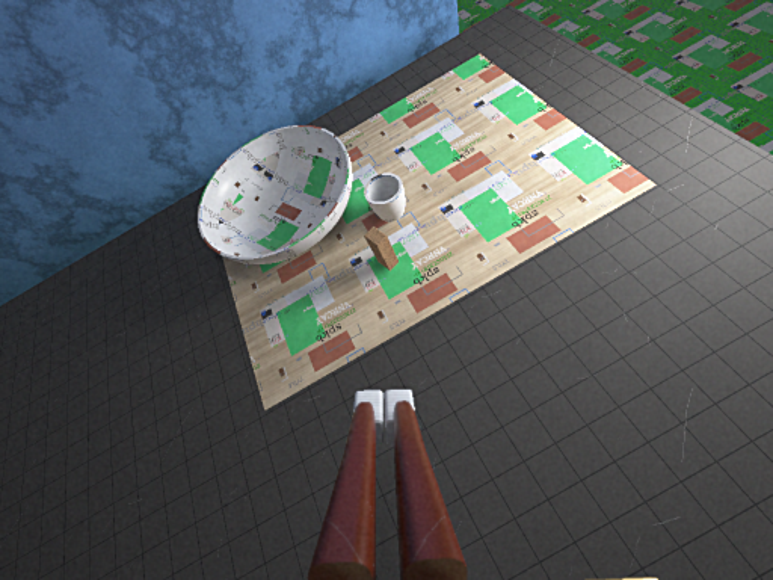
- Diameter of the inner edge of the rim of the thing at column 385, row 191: 47mm
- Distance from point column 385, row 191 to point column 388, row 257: 119mm
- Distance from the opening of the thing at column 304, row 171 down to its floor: 71mm
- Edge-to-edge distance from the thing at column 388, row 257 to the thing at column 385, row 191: 46mm
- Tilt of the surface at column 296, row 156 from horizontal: 43 deg
